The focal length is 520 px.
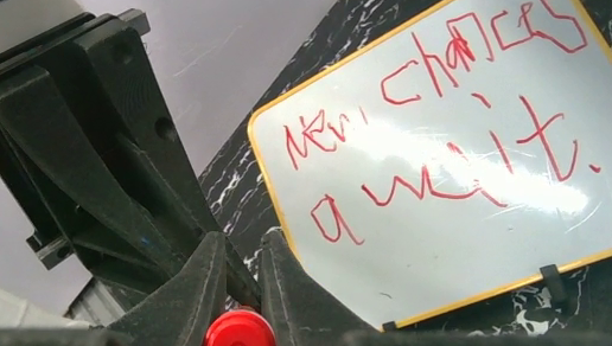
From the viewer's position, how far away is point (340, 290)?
54.1cm

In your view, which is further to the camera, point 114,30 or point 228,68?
point 228,68

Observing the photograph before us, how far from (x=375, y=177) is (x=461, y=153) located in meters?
0.086

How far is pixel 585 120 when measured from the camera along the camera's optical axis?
471 millimetres

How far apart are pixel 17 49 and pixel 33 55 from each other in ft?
0.033

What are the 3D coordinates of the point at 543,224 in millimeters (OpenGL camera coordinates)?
(207, -45, -474)

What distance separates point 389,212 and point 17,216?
60.0 cm

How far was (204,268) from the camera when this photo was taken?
109 millimetres

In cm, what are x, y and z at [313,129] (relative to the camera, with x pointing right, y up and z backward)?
(0.7, 4.8, -57.3)

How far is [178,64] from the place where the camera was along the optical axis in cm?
89.6

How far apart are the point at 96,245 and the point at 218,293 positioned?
0.397 ft

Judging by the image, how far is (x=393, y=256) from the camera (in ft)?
1.718

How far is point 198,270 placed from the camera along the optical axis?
0.108 metres

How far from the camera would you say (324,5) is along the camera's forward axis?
106.5cm

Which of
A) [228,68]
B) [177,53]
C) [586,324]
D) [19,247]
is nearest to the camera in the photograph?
[586,324]

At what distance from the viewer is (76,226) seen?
0.661 ft

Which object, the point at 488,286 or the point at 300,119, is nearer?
the point at 488,286

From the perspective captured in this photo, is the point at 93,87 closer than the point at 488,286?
Yes

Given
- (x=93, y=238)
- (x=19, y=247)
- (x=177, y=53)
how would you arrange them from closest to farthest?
(x=93, y=238), (x=19, y=247), (x=177, y=53)

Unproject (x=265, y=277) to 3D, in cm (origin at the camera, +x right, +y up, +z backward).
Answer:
(-0.9, -2.2, -11.0)

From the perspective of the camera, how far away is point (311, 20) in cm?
104.0

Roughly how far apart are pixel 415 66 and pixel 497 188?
0.475 ft

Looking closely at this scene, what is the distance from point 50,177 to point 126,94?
0.040m
